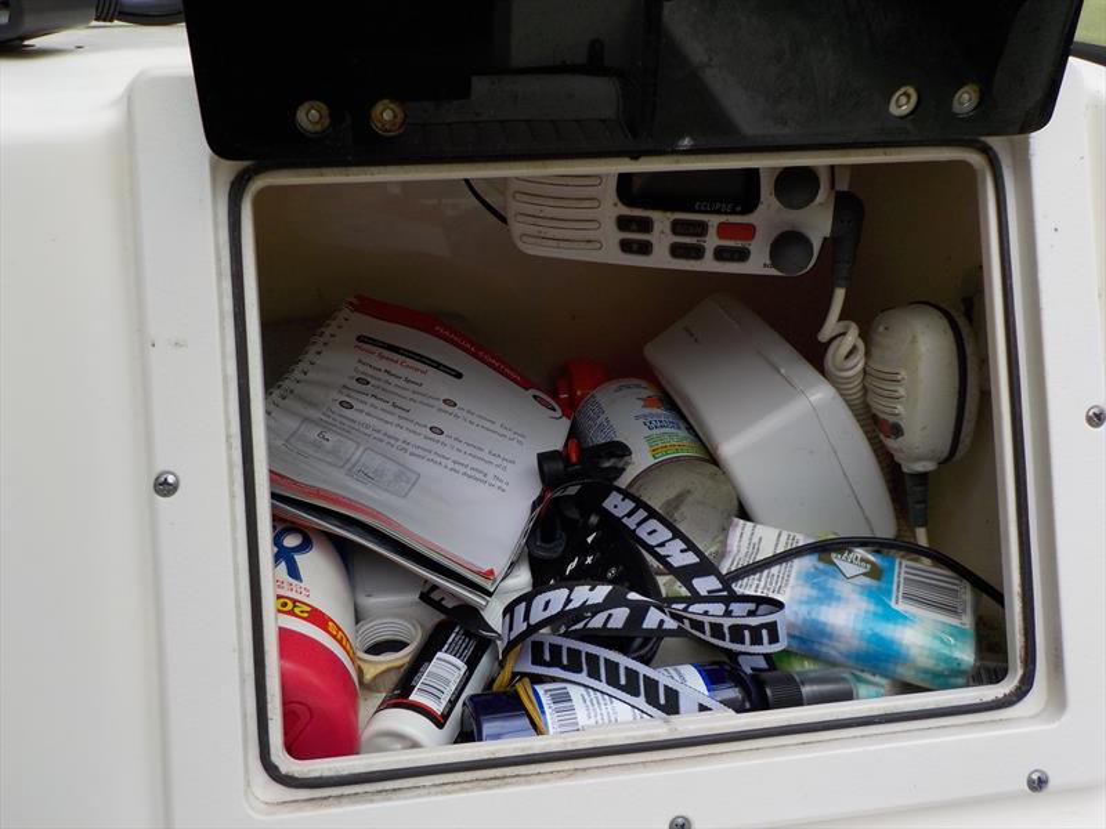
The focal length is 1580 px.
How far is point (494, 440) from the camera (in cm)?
78.2
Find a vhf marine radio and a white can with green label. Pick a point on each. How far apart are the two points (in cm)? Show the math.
Vhf marine radio: at (678, 218), depth ~ 75.8 cm
White can with green label: at (661, 458), depth ~ 80.4 cm
Difference across the image ~ 11.6 cm
Depth difference = 80.4 - 75.8 = 4.6 cm
Distance = sqrt(difference across the image**2 + depth difference**2) = sqrt(11.6**2 + 4.6**2) = 12.5 cm
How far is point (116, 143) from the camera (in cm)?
61.1
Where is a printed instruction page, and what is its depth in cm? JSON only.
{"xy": [414, 433], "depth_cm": 76.4}
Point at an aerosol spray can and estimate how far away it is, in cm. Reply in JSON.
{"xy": [314, 645], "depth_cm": 67.7}
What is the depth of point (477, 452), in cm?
77.1
